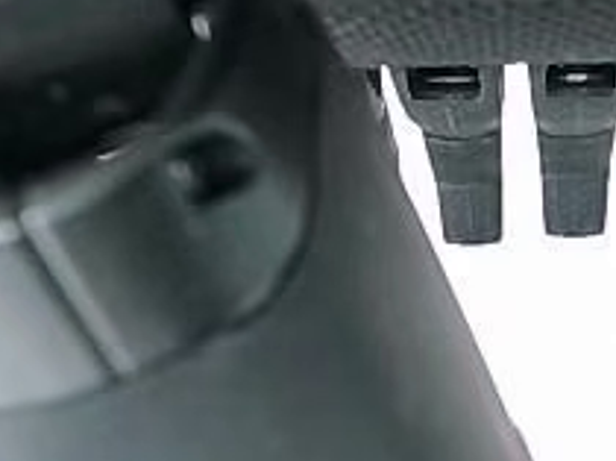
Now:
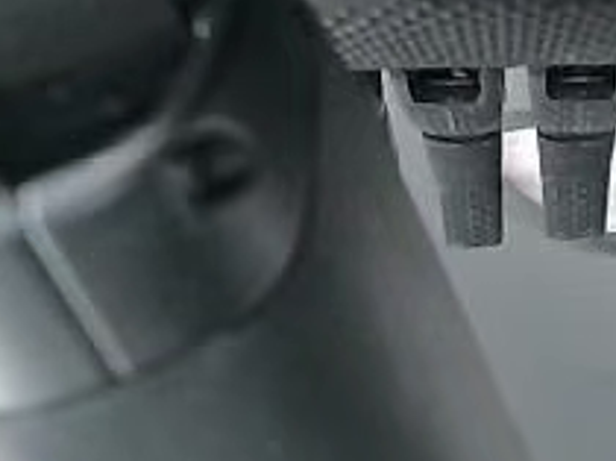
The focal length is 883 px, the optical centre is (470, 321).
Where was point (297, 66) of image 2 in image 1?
on the gripper
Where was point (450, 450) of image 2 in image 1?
on the gripper
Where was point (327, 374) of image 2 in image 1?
on the gripper
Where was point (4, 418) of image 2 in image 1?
on the gripper
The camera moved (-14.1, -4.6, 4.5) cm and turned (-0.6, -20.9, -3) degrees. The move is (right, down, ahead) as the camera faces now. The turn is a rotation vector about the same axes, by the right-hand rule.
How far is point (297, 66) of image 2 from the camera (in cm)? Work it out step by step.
Match in image 1: it moves with the camera, so can't triangulate
Depth by eye ≈ 6.0 cm
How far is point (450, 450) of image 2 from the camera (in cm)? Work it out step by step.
Match in image 1: it moves with the camera, so can't triangulate
Depth by eye ≈ 7.3 cm
